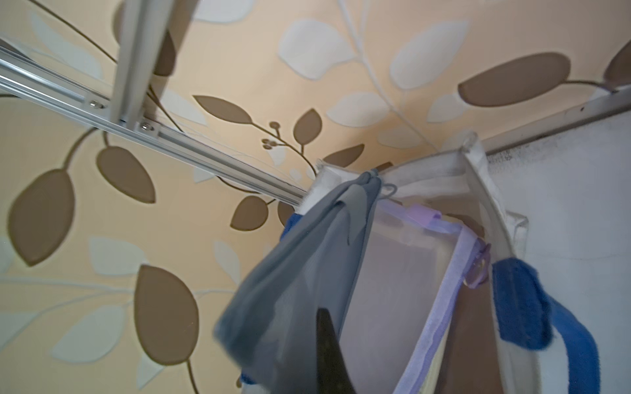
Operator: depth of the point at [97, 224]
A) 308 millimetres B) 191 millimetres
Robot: A)
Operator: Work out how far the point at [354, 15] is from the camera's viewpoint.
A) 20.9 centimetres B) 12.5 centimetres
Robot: A)
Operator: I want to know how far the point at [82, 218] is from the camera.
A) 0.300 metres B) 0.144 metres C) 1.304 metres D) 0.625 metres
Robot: A)
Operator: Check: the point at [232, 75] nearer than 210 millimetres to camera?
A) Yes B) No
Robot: B)
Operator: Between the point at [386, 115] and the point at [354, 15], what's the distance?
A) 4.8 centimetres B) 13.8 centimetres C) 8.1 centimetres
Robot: B)
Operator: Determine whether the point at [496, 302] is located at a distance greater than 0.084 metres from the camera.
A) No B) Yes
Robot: B)
